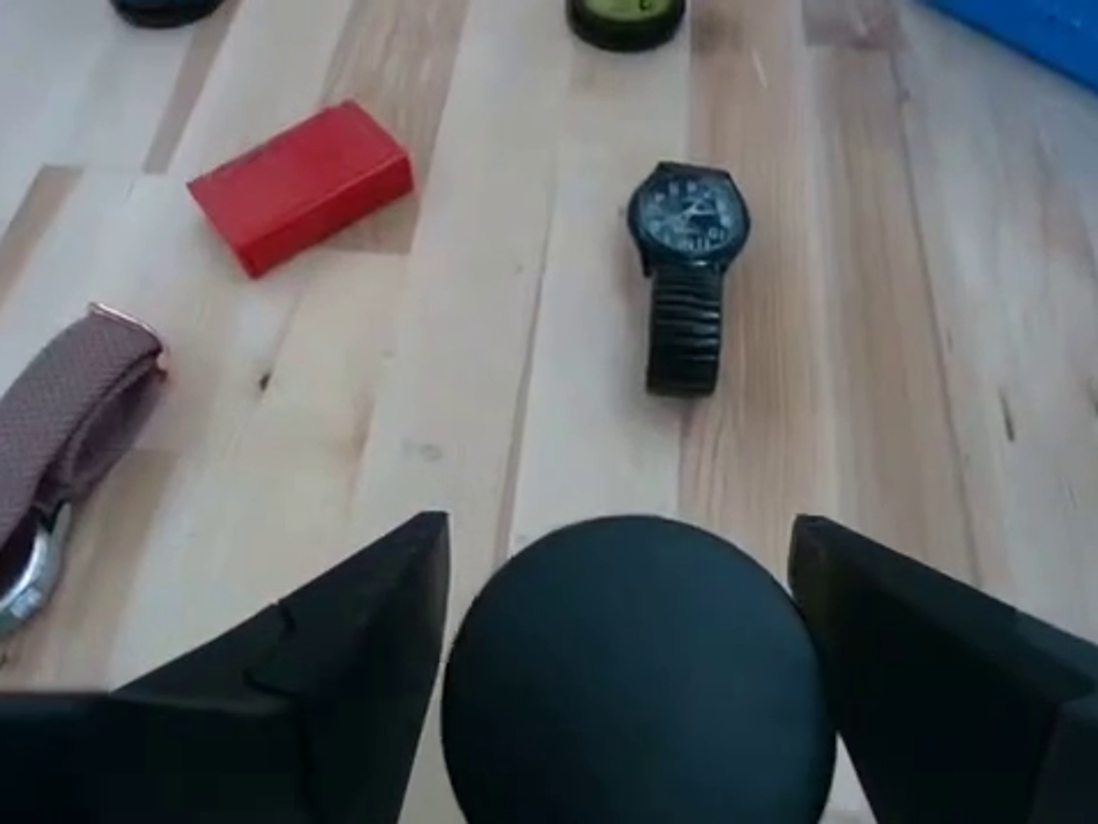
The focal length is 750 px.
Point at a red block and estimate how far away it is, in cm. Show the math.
Pixel: (300, 182)
Edge pixels: (217, 233), (390, 136)
Apparent size = sqrt((390 - 217)**2 + (233 - 136)**2) = 198 px
Physical size ~ 6.2 cm
Depth = focal length * physical size / apparent size = 750 * 6.2 / 198 = 23.5 cm
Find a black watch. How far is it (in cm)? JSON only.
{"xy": [689, 272], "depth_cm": 21.3}
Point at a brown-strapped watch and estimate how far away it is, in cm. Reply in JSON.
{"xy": [12, 482], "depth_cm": 18.0}
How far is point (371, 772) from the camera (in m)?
0.076
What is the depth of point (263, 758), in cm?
5.4
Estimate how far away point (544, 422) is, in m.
0.212
